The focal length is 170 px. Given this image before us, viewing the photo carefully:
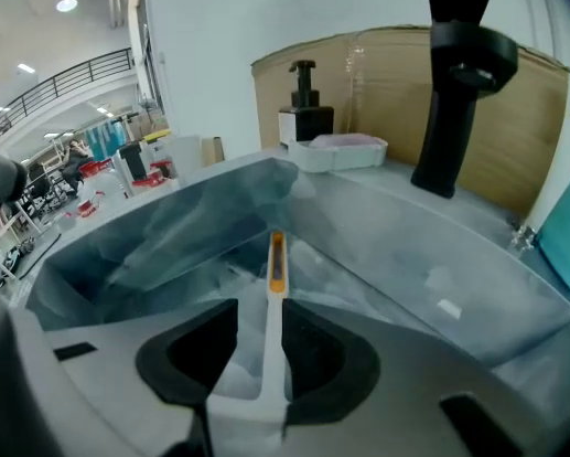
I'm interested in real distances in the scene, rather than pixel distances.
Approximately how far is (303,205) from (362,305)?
0.15 m

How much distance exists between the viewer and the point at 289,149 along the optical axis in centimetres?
21.4

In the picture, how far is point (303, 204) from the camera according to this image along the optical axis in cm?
23.7

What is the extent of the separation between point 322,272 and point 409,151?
218mm

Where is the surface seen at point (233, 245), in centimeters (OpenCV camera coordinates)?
(-8.5, 2.9, 26.6)

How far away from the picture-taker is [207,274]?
22.5 centimetres

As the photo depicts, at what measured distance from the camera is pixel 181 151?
2.447 ft

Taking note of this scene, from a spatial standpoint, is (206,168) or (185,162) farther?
(185,162)

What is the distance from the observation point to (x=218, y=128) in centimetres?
63.8

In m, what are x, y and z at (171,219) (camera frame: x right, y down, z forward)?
(-0.137, -0.011, 0.174)

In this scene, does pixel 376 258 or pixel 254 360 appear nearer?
pixel 254 360

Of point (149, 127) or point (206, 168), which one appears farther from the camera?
point (149, 127)

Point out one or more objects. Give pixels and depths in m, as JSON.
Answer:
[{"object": "handle", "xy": [275, 274], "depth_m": 0.208}]

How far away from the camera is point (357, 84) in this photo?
8.11 inches

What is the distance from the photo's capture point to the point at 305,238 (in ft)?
0.89

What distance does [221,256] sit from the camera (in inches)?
9.92

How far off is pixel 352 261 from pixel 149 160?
1109mm

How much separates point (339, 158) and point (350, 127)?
0.460ft
